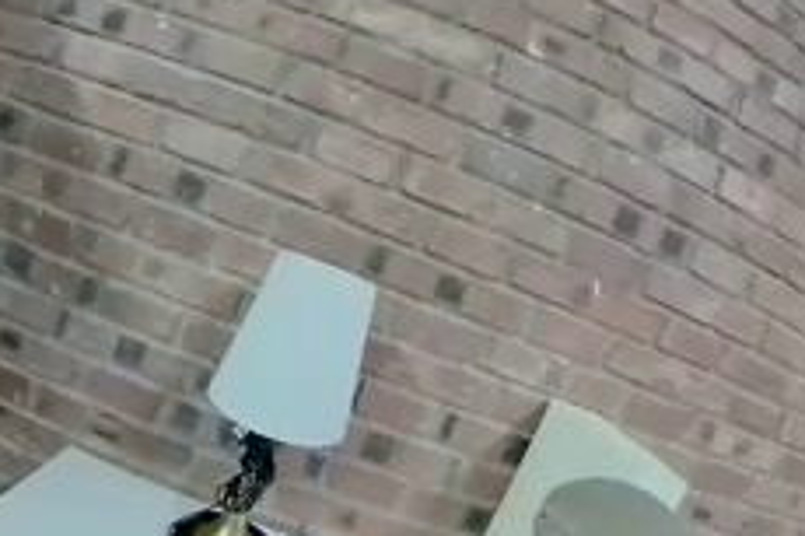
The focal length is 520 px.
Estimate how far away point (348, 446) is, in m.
0.708
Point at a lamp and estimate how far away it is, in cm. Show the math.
Location: (288, 373)
Edge pixels: (207, 392), (316, 447)
Size in pixels = √((316 - 207)² + (447 - 392)²) = 122 px
Physical size ≈ 12.7 cm
Depth = focal length × physical size / size in pixels = 520 × 12.7 / 122 = 54.1 cm
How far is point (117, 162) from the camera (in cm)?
65.2
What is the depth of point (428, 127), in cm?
66.4
